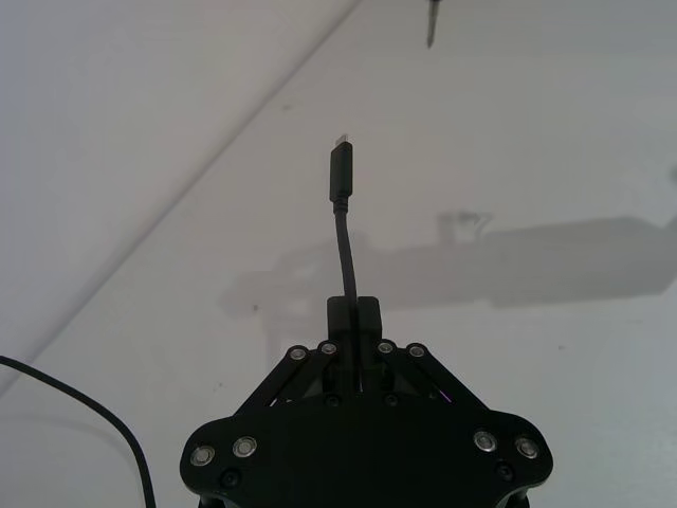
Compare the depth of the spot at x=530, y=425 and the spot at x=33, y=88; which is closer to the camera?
The spot at x=530, y=425
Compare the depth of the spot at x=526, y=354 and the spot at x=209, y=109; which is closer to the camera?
The spot at x=526, y=354
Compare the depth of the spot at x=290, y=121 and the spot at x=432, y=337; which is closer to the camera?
The spot at x=432, y=337
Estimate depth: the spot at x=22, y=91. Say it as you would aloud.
Twenty-nine centimetres
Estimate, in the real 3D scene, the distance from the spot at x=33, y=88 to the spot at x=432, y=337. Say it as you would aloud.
Thirty-three centimetres
